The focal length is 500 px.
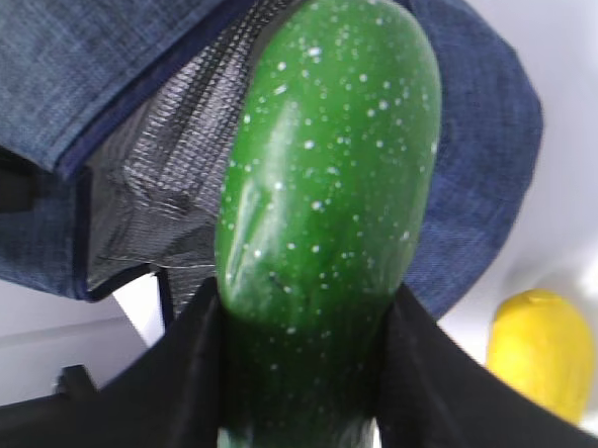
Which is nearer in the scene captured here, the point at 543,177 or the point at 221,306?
the point at 221,306

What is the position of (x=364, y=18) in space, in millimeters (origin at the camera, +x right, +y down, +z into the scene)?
(11, -35, 83)

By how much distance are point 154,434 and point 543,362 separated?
0.196 m

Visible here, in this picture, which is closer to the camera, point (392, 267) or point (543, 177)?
point (392, 267)

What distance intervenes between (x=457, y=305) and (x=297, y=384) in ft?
0.692

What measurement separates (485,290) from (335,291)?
0.683 feet

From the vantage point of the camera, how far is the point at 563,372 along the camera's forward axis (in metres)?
0.211

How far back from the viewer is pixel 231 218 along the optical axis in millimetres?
91

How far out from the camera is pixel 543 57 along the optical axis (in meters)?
0.247

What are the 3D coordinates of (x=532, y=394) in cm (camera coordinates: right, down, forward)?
(10.0, 7.3, 21.7)

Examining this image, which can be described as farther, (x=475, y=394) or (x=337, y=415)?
(x=337, y=415)

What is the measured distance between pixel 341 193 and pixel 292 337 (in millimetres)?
28

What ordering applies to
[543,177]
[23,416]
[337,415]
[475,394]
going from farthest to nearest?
[23,416]
[543,177]
[337,415]
[475,394]

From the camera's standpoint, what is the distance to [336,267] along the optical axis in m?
0.087

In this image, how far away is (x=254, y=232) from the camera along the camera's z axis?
0.088m

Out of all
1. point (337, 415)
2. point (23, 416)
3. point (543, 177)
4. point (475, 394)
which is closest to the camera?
point (475, 394)

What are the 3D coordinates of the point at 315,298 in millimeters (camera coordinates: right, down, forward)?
(3, 13, 88)

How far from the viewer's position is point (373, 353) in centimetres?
10.2

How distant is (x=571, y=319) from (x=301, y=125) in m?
0.190

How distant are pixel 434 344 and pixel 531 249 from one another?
19.3cm

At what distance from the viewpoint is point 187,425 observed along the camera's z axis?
6.9 centimetres

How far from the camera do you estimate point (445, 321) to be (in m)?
0.290

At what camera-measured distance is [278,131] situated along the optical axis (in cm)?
8.4
